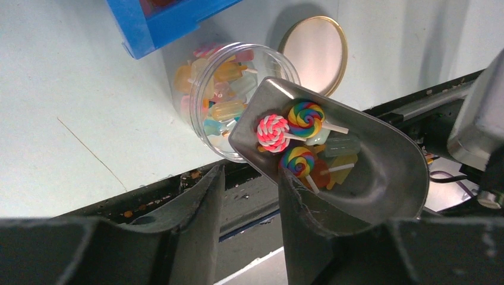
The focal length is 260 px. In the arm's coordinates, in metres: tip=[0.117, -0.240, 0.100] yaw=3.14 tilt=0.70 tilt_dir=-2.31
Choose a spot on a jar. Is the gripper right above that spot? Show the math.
Jar: at (221, 92)
Going straight down, the gripper lands at: (221, 148)
Offset right in the image ≈ 0.015 m
Offset up in the image ≈ 0.034 m
Image right, in the arm's axes = (cos(yaw), sin(yaw)) = (cos(3.14), sin(3.14)) = (-1.000, 0.002)
Image up, in the arm's axes = (-sin(yaw), cos(yaw)) = (-0.002, -1.000)
Move = offset right · image right + offset up · image up = 0.015 · (-1.000, 0.002) + 0.034 · (-0.002, -1.000) = (-0.015, -0.034) m
Goal = tip + move = (0.117, -0.240) + (-0.015, -0.034) = (0.102, -0.274) m
Length of the move = √((-0.015)² + (-0.034)²) = 0.037 m
Lined up (within 0.02 m)? 0.037 ≥ 0.02, so no
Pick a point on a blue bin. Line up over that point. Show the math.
Blue bin: at (149, 32)
Going straight down, the gripper lands at: (221, 148)
Offset right in the image ≈ -0.041 m
Offset up in the image ≈ 0.077 m
Image right, in the arm's axes = (cos(yaw), sin(yaw)) = (cos(3.14), sin(3.14)) = (-1.000, 0.002)
Image up, in the arm's axes = (-sin(yaw), cos(yaw)) = (-0.002, -1.000)
Move = offset right · image right + offset up · image up = -0.041 · (-1.000, 0.002) + 0.077 · (-0.002, -1.000) = (0.041, -0.077) m
Goal = tip + move = (0.117, -0.240) + (0.041, -0.077) = (0.158, -0.317) m
Length of the move = √(0.041² + (-0.077)²) = 0.087 m
Lined up to begin with (within 0.02 m)? 0.087 ≥ 0.02, so no
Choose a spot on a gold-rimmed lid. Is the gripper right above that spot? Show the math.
Gold-rimmed lid: at (314, 46)
Going straight down, the gripper lands at: (221, 148)
Offset right in the image ≈ 0.124 m
Offset up in the image ≈ 0.067 m
Image right, in the arm's axes = (cos(yaw), sin(yaw)) = (cos(3.14), sin(3.14)) = (-1.000, 0.002)
Image up, in the arm's axes = (-sin(yaw), cos(yaw)) = (-0.002, -1.000)
Move = offset right · image right + offset up · image up = 0.124 · (-1.000, 0.002) + 0.067 · (-0.002, -1.000) = (-0.124, -0.067) m
Goal = tip + move = (0.117, -0.240) + (-0.124, -0.067) = (-0.007, -0.307) m
Length of the move = √((-0.124)² + (-0.067)²) = 0.141 m
Lined up (within 0.02 m)? 0.141 ≥ 0.02, so no
